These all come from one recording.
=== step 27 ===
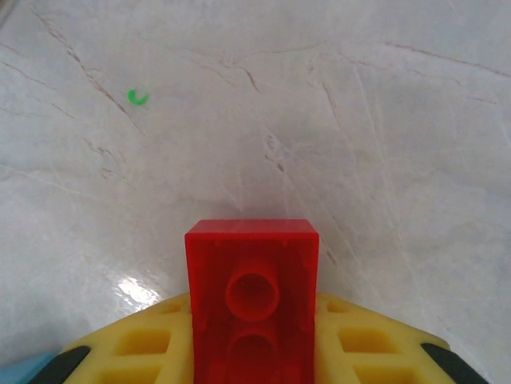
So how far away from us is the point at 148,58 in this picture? 3.7 in
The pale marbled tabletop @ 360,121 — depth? 3.6 in
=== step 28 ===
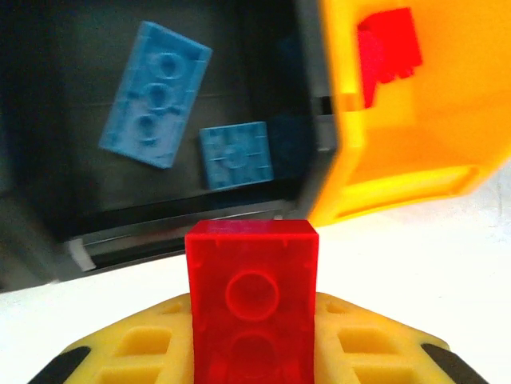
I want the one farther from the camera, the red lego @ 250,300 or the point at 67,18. the point at 67,18
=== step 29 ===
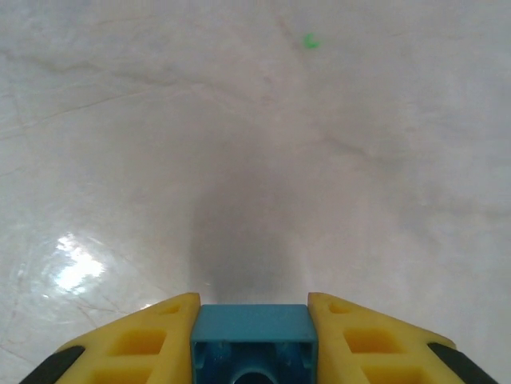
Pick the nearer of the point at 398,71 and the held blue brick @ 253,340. the held blue brick @ 253,340
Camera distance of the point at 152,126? 4.1 in
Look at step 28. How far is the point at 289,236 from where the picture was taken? 2.7 in
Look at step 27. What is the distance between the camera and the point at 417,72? 3.5 in
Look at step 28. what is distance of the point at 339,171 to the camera 5.2 in
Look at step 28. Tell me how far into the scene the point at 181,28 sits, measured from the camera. 7.0 in
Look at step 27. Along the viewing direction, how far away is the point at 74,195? 3.9 in
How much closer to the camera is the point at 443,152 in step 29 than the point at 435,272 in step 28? 4.6 in
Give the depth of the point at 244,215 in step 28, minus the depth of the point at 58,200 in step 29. 1.6 in
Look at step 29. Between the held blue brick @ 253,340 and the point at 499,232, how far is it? 4.5 in
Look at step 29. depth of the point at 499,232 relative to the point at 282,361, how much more 2.0 in
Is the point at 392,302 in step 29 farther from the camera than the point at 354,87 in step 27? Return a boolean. true
